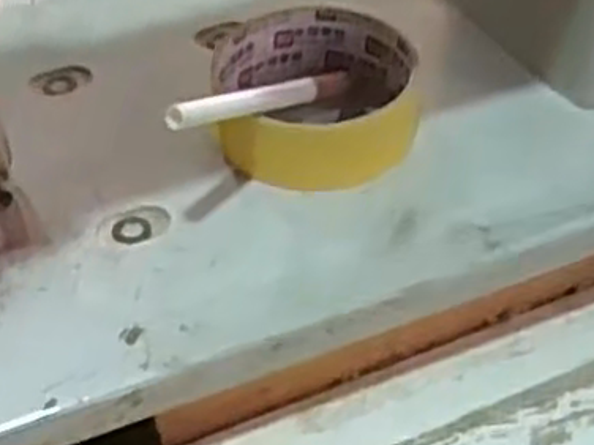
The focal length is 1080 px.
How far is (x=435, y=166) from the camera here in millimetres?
416

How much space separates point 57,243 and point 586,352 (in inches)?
7.99

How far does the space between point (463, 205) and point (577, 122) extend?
0.068 m

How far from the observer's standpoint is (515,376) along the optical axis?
1.337 feet

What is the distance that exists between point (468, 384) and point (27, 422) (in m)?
0.165

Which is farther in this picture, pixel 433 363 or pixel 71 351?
pixel 433 363

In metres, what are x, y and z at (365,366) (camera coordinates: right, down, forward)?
(0.026, 0.055, 0.414)

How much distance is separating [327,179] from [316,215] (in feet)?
0.055

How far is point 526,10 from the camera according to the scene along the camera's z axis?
0.473 m

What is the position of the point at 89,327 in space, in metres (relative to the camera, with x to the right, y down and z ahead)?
(-0.069, 0.035, 0.356)

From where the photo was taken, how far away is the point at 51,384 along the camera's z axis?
340mm

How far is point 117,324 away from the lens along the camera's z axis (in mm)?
358

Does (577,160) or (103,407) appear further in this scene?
(577,160)

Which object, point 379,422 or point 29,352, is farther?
point 379,422

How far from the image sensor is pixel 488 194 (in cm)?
40.2

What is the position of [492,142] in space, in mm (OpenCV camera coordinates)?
(76, -31, 425)

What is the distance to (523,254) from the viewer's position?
1.248ft

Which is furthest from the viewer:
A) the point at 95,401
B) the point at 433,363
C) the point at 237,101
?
the point at 433,363

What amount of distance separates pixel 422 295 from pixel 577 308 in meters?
0.094

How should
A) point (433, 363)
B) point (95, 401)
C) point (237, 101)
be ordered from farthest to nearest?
point (433, 363), point (237, 101), point (95, 401)

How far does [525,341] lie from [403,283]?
0.076 meters

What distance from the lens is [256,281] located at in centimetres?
37.2

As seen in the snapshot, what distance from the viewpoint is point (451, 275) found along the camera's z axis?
373 millimetres
